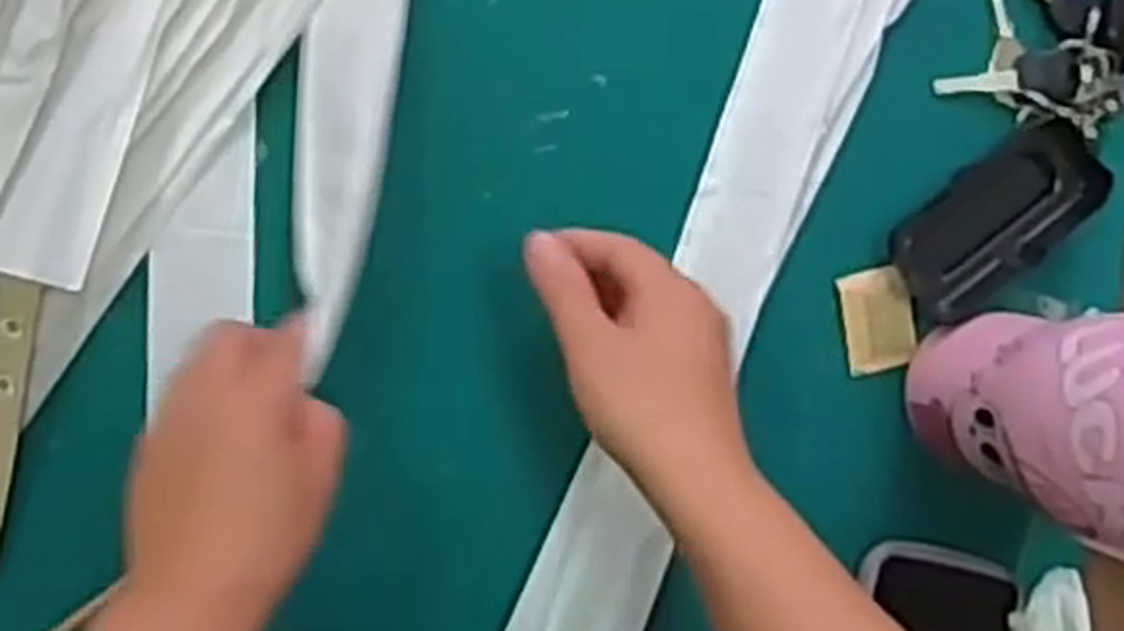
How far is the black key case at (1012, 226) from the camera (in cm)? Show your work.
Endpoints: (905, 294), (1089, 142)
Actual size ≈ 11.2 cm
Size in the image = √((1089 - 905)² + (294 - 142)²) = 239 px
Focal length ≈ 1320 px
Distance from the camera = focal length · actual size / size in the image = 1320 · 11.2 / 239 = 61.9 cm
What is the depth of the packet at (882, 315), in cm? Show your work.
Endpoints: (870, 267), (886, 374)
Actual size ≈ 5.0 cm
Size in the image = √((886 - 870)² + (374 - 267)²) = 108 px
Distance from the camera = focal length · actual size / size in the image = 1320 · 5.0 / 108 = 61.1 cm
